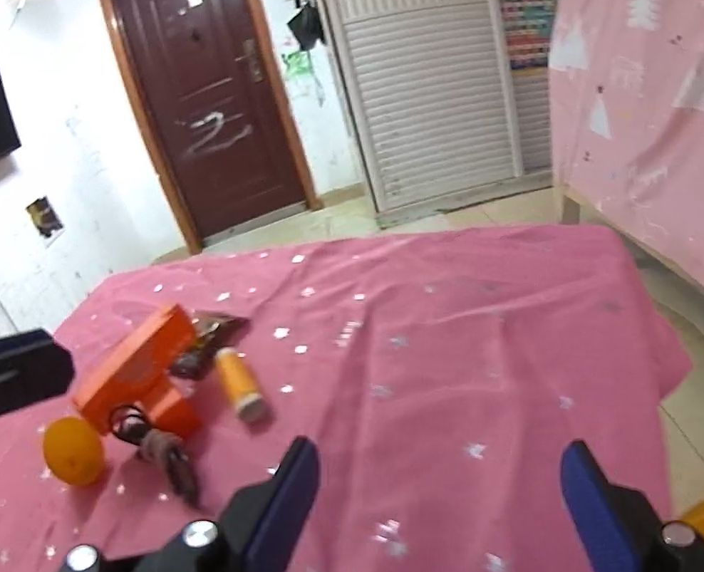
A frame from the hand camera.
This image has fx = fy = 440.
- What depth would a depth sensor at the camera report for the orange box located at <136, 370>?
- It's about 235 millimetres away.
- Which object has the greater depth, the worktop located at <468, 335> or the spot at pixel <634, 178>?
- The spot at pixel <634, 178>, by depth.
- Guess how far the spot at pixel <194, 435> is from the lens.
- 229 millimetres.
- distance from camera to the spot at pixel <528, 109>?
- The depth is 1942 millimetres.
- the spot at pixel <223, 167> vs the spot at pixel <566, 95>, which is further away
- The more distant is the spot at pixel <223, 167>.
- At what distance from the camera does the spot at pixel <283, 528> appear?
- That's 85 millimetres.
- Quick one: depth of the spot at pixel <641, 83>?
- The depth is 940 millimetres.
